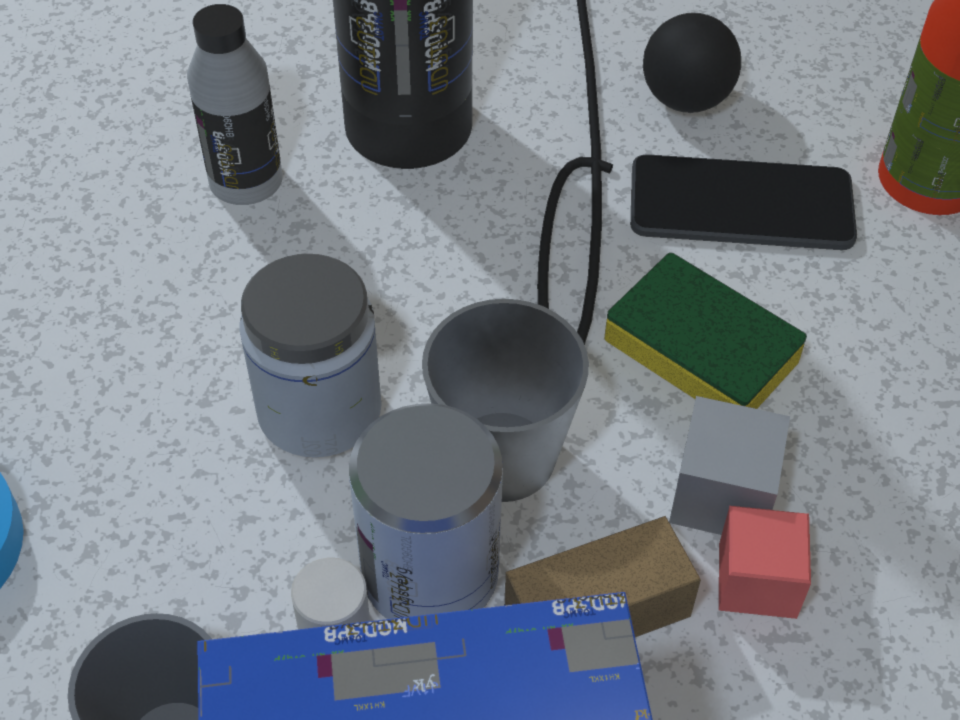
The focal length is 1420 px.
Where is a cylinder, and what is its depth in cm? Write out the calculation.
Position in the image: (329, 594)
Opposite edges: (291, 596), (365, 587)
Size in the image = sqrt((365 - 291)^2 + (596 - 587)^2) = 75 px
True size: about 3.8 cm
Distance from the camera = focal length * true size / size in the image = 1420 * 3.8 / 75 = 71.9 cm
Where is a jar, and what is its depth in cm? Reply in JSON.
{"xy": [311, 354], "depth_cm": 73.5}
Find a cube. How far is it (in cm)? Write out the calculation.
Position in the image: (728, 463)
Opposite edges: (717, 533), (744, 407)
Size in the image = sqrt((744 - 717)^2 + (533 - 407)^2) = 129 px
True size: about 7.1 cm
Distance from the camera = focal length * true size / size in the image = 1420 * 7.1 / 129 = 78.2 cm
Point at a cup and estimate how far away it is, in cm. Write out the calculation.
Position in the image: (511, 382)
Opposite edges: (461, 308), (561, 447)
Size in the image = sqrt((561 - 461)^2 + (447 - 308)^2) = 171 px
True size: about 9.2 cm
Distance from the camera = focal length * true size / size in the image = 1420 * 9.2 / 171 = 76.4 cm
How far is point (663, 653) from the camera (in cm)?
74.1
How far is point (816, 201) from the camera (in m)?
0.93
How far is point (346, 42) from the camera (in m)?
0.89
